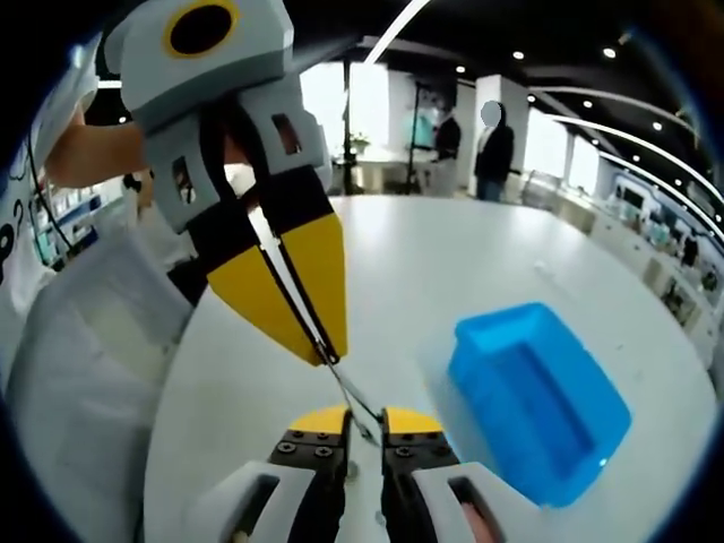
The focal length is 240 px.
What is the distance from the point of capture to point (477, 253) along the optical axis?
41.7 centimetres

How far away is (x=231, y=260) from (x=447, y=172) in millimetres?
2256

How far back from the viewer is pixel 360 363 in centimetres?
22.2

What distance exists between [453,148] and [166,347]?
228.8 centimetres

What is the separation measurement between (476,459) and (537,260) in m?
0.43

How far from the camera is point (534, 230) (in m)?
0.57

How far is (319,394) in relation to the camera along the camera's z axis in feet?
0.63

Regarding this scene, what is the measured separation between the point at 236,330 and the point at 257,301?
0.22m

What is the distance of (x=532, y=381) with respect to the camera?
187mm

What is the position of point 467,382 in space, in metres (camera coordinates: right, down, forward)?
(0.085, 0.082, 0.175)

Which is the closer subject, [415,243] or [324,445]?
[324,445]

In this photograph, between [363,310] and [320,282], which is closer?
[320,282]

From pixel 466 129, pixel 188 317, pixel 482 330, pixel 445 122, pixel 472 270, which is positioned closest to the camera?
pixel 482 330

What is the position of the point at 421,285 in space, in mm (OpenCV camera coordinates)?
(78, 0, 330)

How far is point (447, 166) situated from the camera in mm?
1881

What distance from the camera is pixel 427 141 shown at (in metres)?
1.52

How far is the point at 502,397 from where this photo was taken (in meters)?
0.13

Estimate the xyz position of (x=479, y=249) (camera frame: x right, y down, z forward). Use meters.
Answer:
(0.225, -0.073, 0.433)

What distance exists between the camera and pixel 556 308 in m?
0.28

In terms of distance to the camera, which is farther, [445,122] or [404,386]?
[445,122]

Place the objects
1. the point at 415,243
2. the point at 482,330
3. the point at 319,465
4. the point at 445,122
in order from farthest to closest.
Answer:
the point at 445,122 → the point at 415,243 → the point at 482,330 → the point at 319,465

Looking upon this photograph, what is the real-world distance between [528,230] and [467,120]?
3.44m

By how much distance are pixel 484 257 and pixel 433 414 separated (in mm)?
326
